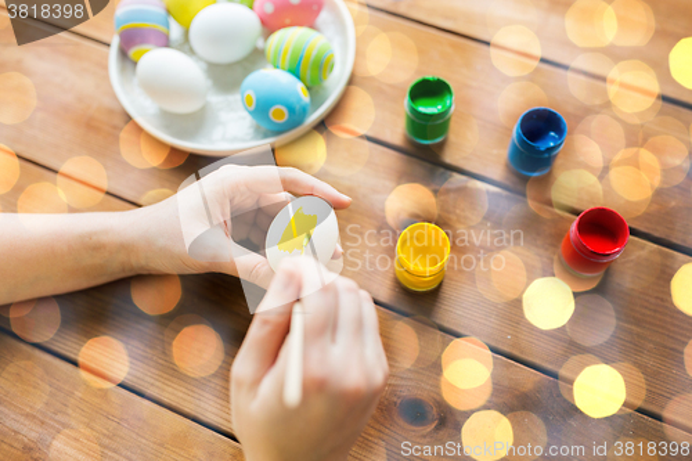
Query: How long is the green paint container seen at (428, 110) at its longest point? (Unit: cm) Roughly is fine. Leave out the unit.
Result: 5
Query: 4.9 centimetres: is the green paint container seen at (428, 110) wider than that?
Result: no
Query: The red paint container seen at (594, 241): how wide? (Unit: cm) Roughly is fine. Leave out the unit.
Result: 4
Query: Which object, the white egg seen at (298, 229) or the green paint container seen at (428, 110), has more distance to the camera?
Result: green paint container
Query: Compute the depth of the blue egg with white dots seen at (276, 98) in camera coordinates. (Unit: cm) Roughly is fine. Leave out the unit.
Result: 39
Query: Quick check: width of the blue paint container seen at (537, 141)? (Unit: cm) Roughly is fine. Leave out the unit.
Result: 3
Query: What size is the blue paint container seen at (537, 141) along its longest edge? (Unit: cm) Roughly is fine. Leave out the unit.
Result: 5
